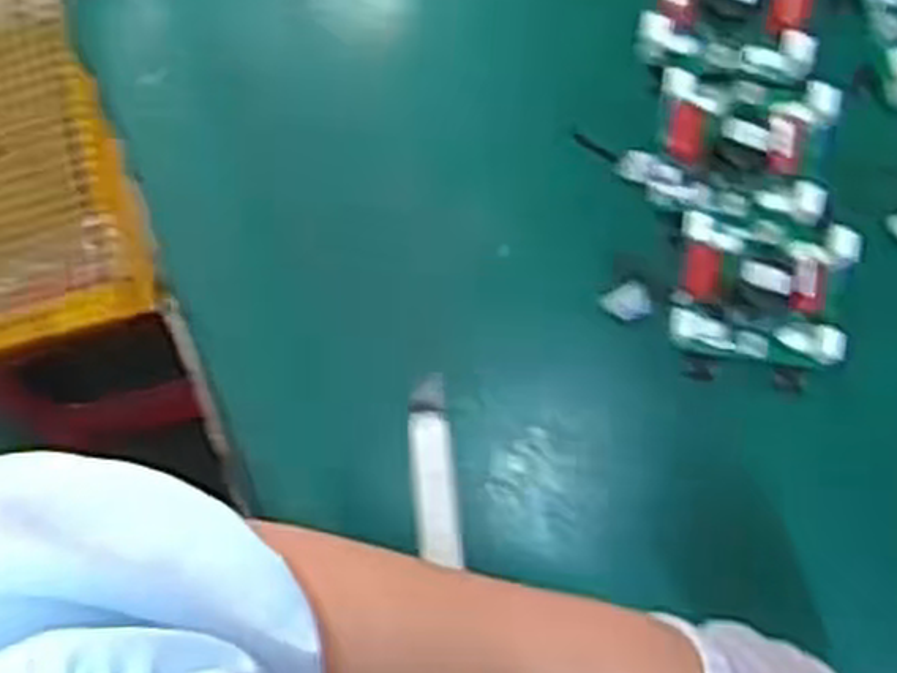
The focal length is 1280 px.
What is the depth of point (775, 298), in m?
0.673
